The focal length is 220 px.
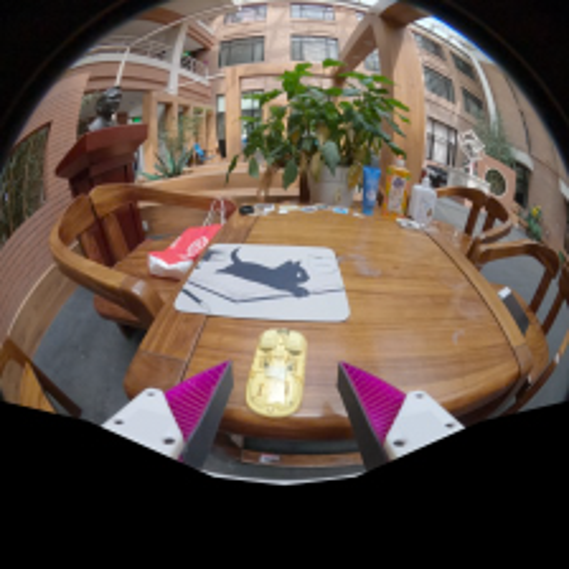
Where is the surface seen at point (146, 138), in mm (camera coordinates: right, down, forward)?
(-1044, -1093, 1131)

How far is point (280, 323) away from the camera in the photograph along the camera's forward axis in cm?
29.0

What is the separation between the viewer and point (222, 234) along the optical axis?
20.07 inches

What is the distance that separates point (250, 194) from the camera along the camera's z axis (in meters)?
1.671

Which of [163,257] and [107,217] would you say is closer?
[163,257]

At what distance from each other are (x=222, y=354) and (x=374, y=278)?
28.2 centimetres

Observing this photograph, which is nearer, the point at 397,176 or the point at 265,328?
the point at 265,328

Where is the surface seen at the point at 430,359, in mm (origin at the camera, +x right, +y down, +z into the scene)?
(189, 98, 229)

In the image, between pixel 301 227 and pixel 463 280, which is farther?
pixel 301 227

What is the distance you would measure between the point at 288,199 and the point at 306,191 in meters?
0.231

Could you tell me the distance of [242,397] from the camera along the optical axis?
0.665ft

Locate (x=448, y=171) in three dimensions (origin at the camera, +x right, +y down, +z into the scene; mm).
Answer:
(4675, -3211, 4369)

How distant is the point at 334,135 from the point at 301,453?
1356 millimetres

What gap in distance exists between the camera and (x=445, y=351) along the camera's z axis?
0.236 metres

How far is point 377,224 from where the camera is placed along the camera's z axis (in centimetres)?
59.0

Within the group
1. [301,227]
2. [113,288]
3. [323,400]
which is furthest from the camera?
[301,227]

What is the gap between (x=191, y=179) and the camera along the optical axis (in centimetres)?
201.8

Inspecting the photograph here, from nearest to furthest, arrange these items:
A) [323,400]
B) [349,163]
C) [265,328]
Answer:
[323,400], [265,328], [349,163]

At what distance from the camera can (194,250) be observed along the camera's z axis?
2.367 feet

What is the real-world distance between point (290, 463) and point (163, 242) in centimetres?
99.6

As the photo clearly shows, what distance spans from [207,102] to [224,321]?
26.266 ft

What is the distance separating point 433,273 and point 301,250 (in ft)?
0.947

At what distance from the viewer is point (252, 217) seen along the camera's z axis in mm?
608
